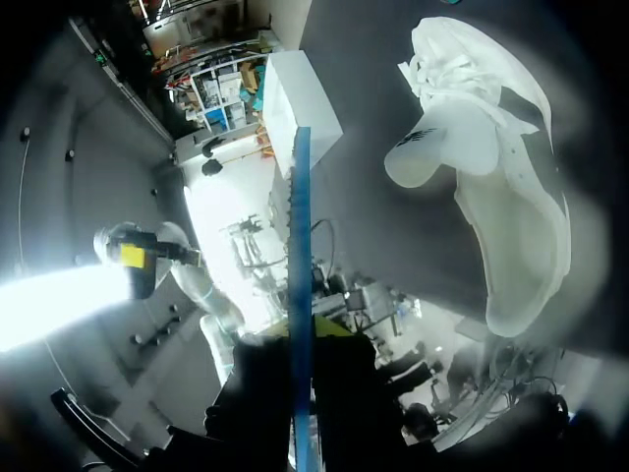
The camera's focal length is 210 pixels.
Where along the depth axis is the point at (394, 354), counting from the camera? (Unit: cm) 242.4
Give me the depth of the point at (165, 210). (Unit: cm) 394.6
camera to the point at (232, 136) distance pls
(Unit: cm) 439.7
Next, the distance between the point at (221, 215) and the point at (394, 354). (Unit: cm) 426.7
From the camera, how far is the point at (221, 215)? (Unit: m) 4.342
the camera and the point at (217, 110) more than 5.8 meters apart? no
